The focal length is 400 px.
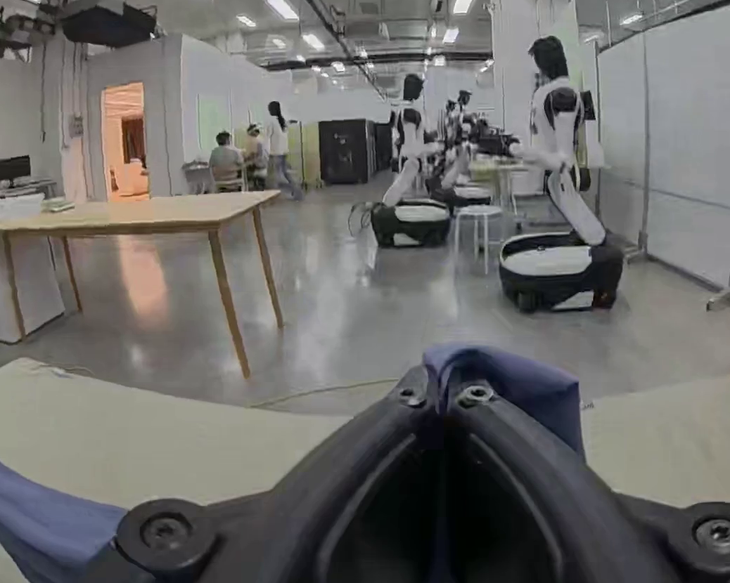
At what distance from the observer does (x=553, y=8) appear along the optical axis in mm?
4055

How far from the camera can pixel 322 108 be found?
748.4cm

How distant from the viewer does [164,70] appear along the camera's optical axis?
5.708m

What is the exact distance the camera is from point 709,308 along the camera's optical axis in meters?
1.711

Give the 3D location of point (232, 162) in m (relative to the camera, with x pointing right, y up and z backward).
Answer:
(-2.174, 1.940, -5.975)

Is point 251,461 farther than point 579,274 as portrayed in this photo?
No

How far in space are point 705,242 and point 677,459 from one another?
7.058 ft

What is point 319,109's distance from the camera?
7.495 m

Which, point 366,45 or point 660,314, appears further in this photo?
point 366,45

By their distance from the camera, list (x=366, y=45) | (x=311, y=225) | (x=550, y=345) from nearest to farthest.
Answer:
1. (x=550, y=345)
2. (x=311, y=225)
3. (x=366, y=45)

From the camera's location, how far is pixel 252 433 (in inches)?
31.01

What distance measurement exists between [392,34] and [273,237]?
589.8 cm

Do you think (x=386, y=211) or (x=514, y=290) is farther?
(x=386, y=211)

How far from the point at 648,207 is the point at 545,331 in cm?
153.7

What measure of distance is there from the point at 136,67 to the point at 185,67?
102.7 centimetres

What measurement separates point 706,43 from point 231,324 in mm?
3019

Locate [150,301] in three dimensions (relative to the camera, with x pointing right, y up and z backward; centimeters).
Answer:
(-163.5, -14.6, -283.6)

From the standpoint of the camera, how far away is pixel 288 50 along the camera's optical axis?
7265 millimetres

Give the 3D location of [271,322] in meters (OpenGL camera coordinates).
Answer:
(-0.571, -0.201, -2.421)

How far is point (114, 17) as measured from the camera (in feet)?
15.006

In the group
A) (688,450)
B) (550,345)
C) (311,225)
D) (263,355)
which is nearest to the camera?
(688,450)

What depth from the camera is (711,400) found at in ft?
1.971

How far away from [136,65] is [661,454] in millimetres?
8163
